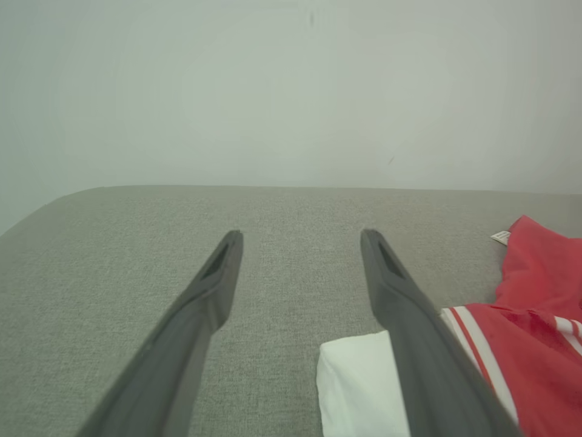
Depth comparison of the point at column 183, row 342 and the point at column 176, row 262: the farther is the point at column 176, row 262.
From the lens, the point at column 135, row 167 is about twenty-three inches away.
The photo places the point at column 223, row 99 at a depth of twenty-one inches.
The point at column 305, row 386 appears at a camera distance of eight inches.
